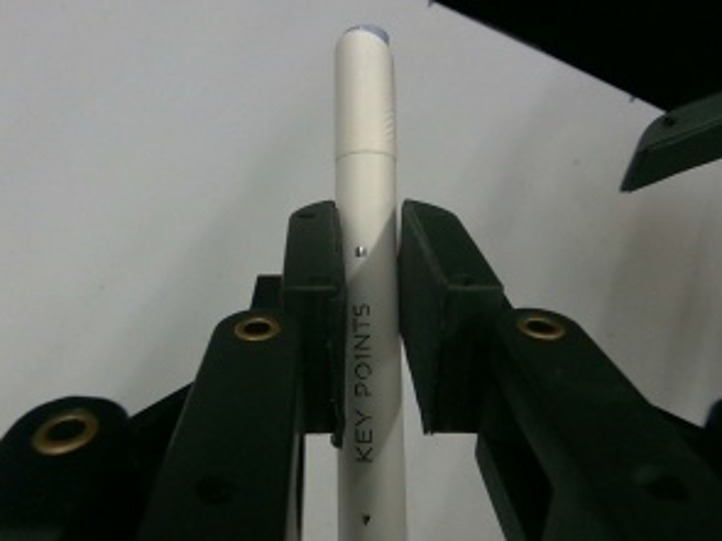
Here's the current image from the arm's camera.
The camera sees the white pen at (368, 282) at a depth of 10cm.
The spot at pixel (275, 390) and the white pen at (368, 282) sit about 4cm from each other.
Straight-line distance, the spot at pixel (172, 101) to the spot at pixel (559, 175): 20cm.
